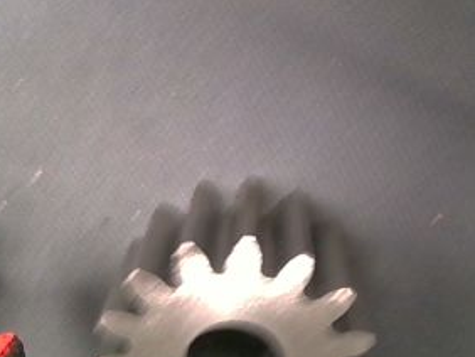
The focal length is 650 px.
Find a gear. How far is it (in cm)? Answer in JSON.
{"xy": [233, 354], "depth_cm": 10.8}
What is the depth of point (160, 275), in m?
0.093
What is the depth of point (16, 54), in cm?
10.5
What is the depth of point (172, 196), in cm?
11.5
